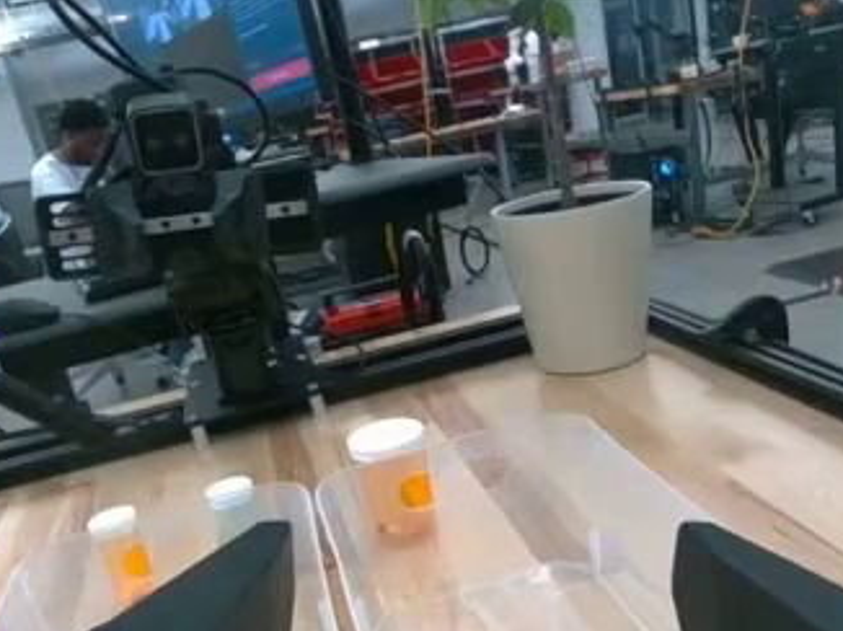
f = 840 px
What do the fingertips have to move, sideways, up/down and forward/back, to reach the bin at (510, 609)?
5 centimeters right; 17 centimeters down; 24 centimeters forward.

